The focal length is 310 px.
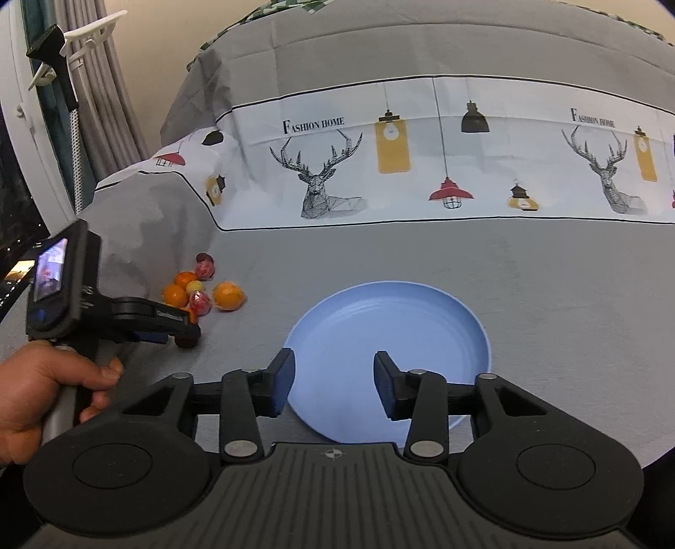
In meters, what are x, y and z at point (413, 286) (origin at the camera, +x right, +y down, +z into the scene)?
(0.088, 0.005, 0.350)

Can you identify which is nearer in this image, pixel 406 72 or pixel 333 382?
pixel 333 382

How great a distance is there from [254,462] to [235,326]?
0.343 meters

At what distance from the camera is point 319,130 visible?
0.588 meters

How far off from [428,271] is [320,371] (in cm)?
19.4

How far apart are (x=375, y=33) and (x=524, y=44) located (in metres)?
0.316

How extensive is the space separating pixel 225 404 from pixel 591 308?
1.312 feet

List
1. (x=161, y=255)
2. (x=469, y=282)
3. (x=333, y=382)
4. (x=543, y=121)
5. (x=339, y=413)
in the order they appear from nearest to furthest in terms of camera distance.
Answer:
(x=339, y=413) < (x=333, y=382) < (x=469, y=282) < (x=161, y=255) < (x=543, y=121)

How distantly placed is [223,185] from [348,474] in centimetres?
62.5

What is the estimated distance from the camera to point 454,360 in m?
0.285

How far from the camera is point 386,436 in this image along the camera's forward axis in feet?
0.788

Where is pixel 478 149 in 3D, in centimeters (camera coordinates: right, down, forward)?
(26.9, -25.1, 51.5)

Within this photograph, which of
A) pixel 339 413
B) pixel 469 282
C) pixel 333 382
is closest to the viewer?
pixel 339 413

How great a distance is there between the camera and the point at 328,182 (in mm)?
594

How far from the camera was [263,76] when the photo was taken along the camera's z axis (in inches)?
21.86

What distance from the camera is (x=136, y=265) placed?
0.376m

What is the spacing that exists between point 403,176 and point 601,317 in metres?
0.415

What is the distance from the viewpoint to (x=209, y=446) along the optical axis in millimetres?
239

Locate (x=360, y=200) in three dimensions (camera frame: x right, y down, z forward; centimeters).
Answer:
(4.7, -14.9, 56.4)

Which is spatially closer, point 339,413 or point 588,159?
point 339,413

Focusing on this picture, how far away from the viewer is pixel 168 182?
45.7cm

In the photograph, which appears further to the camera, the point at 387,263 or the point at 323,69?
the point at 323,69

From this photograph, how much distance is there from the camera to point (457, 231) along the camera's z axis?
455 millimetres
